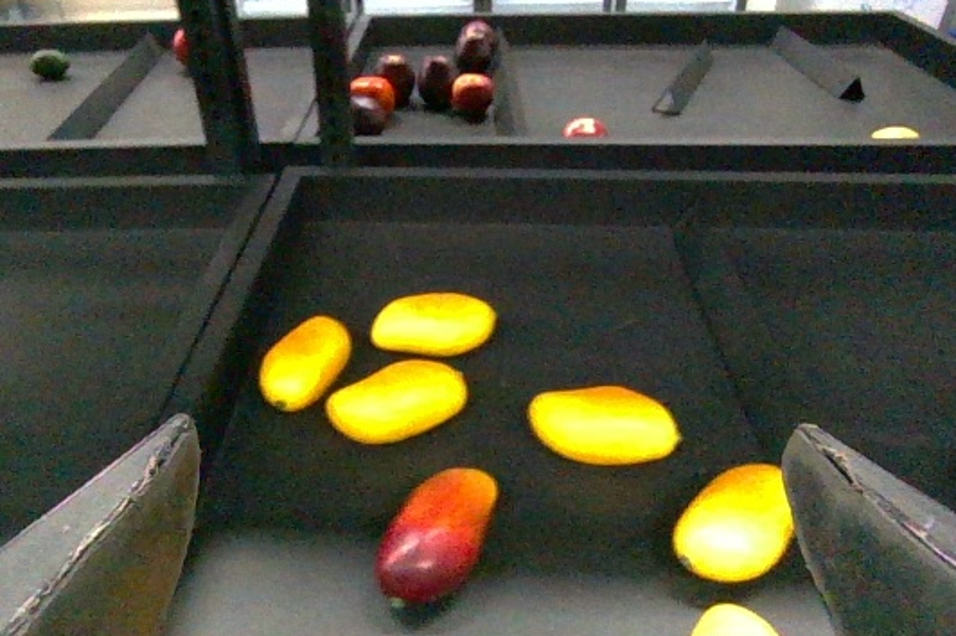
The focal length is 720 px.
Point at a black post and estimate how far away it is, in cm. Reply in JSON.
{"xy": [200, 9], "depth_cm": 82.4}
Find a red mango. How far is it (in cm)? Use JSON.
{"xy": [435, 534], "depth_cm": 50.6}
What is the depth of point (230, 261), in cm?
77.8
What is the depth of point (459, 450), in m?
0.628
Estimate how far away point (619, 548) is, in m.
0.538
